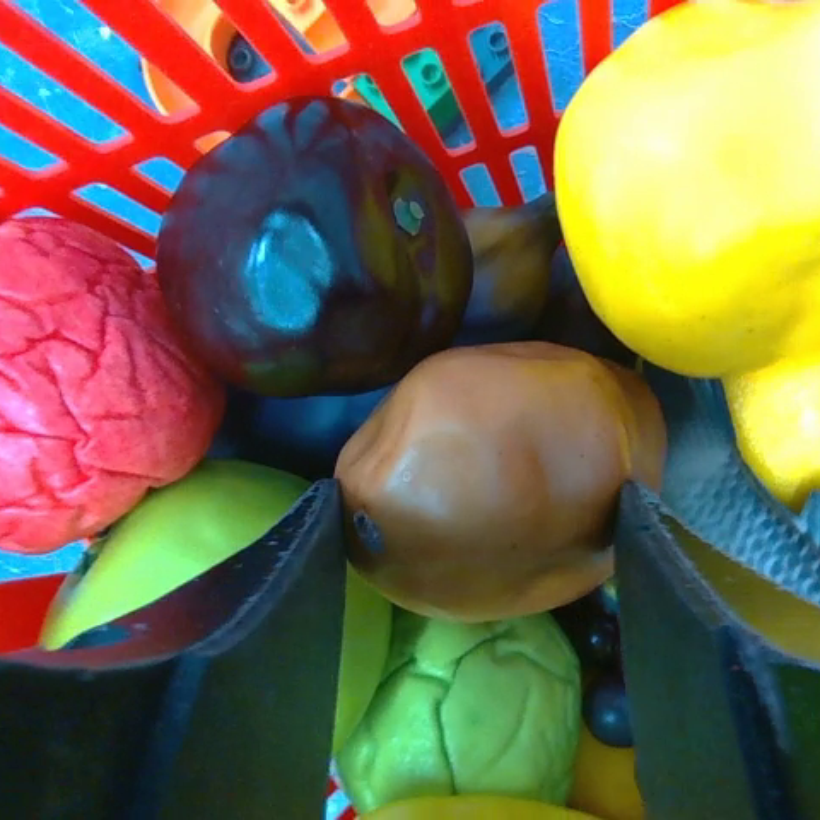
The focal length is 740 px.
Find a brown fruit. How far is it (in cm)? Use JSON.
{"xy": [494, 453], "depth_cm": 12.9}
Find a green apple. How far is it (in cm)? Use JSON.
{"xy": [202, 516], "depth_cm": 15.6}
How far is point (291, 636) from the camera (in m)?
0.075
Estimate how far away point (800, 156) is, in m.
0.118
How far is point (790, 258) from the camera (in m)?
0.128
